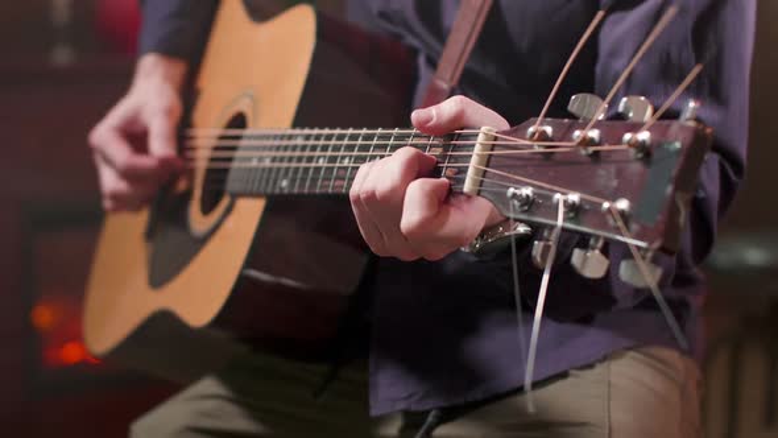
### Give an estimate of the distance between the surface at (293, 96) and the guitar headstock at pixel (599, 177). No need to be exact. Tell me briefly.
The distance from the surface at (293, 96) to the guitar headstock at pixel (599, 177) is 0.5 meters.

### How far is the guitar headstock from me, looking through this camera? No need to be exact. Tell me briefly.
The guitar headstock sits 0.9 meters from the camera.

### What depth does the camera see the fretboard at? No need to be exact. Tell me briefly.
The range from the camera to the fretboard is 1.2 meters.

### Check: the surface at (303, 23) nearer than 0.8 meters to camera? Yes or no?
no

### Depth estimate for the surface at (265, 223), please. No need to be exact. Tell me briefly.
The range from the camera to the surface at (265, 223) is 1.3 meters.

